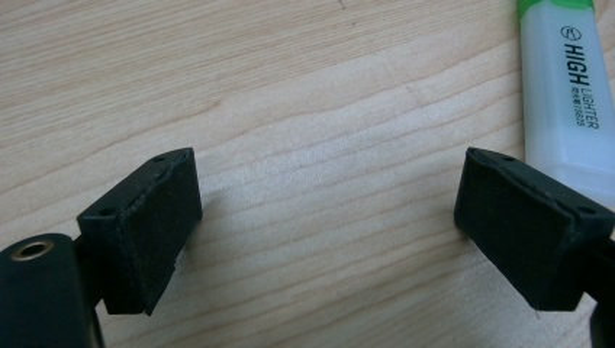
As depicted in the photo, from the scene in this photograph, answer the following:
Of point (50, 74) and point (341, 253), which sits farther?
point (50, 74)

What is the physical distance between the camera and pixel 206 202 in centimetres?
10.4

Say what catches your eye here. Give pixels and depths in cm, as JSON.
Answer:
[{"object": "highlighter", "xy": [563, 93], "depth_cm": 10.4}]

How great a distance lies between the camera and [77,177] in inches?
4.21

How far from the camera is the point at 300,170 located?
10.9cm

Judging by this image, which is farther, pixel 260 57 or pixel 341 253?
pixel 260 57

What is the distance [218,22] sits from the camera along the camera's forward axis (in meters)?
0.136

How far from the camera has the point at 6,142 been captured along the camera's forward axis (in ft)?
0.368

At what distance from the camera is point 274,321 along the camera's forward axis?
90 millimetres

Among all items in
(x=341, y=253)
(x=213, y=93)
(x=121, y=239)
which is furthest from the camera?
(x=213, y=93)

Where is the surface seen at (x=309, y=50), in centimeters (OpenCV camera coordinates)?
(0.1, -5.2, 13.0)

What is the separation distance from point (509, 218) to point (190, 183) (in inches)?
3.18

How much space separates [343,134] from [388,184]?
0.080 ft

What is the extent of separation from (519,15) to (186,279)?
0.547ft

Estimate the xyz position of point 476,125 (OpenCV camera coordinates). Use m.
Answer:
(0.063, -0.018, 0.116)

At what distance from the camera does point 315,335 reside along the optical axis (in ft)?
0.290

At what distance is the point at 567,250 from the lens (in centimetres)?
6.0

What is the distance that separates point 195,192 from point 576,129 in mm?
118
